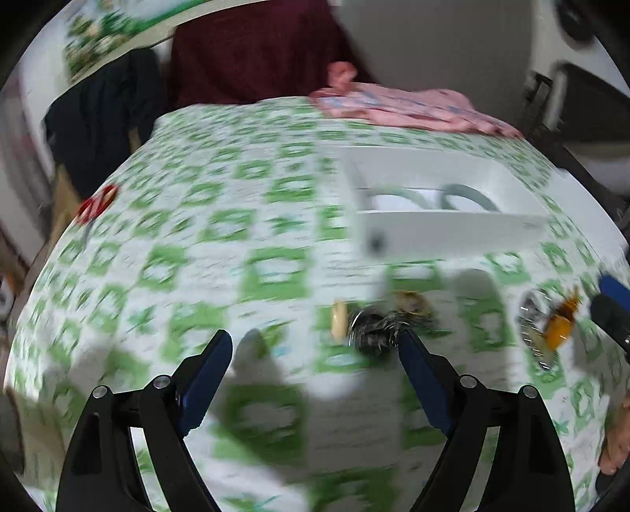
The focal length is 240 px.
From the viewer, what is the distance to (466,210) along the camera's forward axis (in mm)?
128

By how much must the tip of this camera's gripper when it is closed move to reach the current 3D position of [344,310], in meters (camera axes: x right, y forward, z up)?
(0.016, 0.001, 0.011)

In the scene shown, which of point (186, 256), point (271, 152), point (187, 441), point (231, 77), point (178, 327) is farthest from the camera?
point (231, 77)

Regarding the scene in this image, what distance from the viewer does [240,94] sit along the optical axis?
457mm

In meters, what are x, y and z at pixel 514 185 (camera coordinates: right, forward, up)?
(0.200, 0.172, 0.084)

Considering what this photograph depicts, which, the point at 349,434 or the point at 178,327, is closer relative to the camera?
the point at 349,434

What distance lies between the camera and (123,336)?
0.408ft

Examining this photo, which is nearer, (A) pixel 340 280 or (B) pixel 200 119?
(A) pixel 340 280

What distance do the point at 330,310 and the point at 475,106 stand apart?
94.0 cm

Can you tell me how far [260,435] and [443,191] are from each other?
242 millimetres

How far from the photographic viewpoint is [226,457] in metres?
0.086

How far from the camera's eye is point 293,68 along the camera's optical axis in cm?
41.3

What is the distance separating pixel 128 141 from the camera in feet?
1.762

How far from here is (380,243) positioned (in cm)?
14.4

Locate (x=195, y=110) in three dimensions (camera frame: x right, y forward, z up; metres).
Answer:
(-0.291, 0.442, 0.381)

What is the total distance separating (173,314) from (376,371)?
12.9 cm

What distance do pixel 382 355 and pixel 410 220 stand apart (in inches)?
3.05

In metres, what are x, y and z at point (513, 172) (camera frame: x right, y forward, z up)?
(0.315, 0.268, 0.153)

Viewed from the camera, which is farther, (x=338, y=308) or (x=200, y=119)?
(x=200, y=119)

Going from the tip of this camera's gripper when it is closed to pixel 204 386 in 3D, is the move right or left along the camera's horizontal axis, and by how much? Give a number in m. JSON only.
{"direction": "left", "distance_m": 0.042}

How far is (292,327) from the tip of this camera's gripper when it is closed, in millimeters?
13

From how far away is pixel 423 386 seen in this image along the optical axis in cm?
8.0

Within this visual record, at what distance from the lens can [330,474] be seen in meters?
0.082

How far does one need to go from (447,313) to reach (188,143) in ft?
1.427

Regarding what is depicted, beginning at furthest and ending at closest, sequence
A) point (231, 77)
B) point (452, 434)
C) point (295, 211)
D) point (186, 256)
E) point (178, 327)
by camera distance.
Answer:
point (231, 77) > point (295, 211) > point (186, 256) > point (178, 327) > point (452, 434)

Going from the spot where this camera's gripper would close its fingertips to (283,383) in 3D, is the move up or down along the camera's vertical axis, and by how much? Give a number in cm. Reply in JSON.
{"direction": "down", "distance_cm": 2.4}

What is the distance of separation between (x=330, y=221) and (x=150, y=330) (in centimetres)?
15.5
